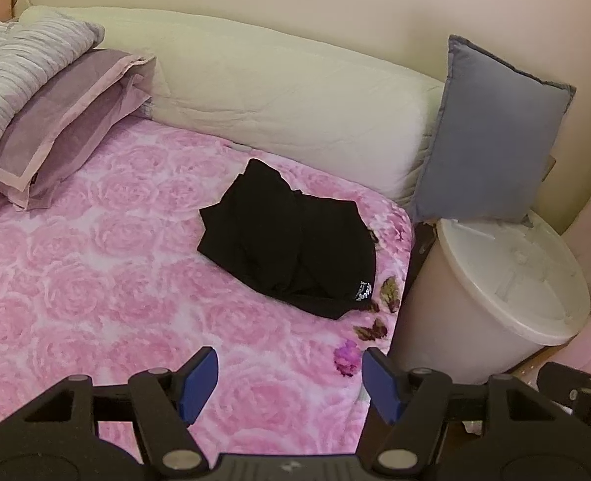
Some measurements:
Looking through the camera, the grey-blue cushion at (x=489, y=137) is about 74.1cm away.
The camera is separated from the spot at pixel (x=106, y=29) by 80.3cm.
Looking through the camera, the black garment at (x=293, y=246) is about 65.9cm away.
